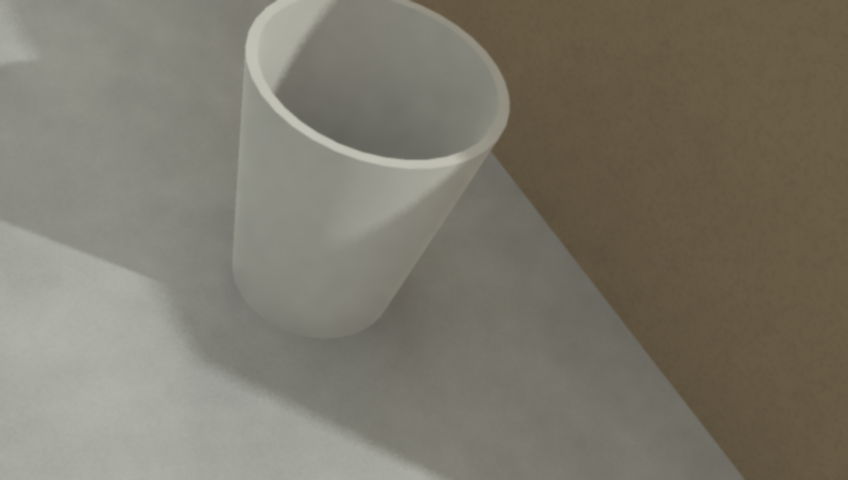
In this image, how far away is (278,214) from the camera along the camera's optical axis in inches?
12.55

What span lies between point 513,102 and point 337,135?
8.1 centimetres

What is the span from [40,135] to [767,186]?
22.2 centimetres

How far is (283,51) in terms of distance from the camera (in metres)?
0.334

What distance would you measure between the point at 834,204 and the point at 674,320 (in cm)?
7.5

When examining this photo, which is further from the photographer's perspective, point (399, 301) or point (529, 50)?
point (529, 50)

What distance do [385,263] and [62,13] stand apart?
171mm

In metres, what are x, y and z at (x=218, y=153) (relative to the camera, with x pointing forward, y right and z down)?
(0.397, -0.068, -0.029)

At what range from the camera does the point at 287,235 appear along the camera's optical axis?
1.058 feet

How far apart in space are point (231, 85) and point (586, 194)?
12.9 cm

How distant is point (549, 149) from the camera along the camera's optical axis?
41.0 cm

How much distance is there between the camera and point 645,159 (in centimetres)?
37.3

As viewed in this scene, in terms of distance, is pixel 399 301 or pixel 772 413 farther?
pixel 399 301

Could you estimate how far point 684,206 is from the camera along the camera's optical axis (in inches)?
14.32

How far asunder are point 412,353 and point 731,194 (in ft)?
0.344

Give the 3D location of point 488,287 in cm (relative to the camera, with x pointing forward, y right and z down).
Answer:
(39.1, 2.1, 1.5)

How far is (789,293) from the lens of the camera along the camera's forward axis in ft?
1.107

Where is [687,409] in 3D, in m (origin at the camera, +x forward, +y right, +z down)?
(0.380, 0.083, 0.053)

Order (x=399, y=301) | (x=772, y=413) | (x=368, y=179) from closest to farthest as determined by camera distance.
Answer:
(x=368, y=179), (x=772, y=413), (x=399, y=301)

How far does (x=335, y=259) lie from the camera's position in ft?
1.064

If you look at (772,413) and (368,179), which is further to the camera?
(772,413)

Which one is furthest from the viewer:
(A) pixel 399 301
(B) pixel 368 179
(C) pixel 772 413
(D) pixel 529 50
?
(D) pixel 529 50

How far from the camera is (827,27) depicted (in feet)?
1.012
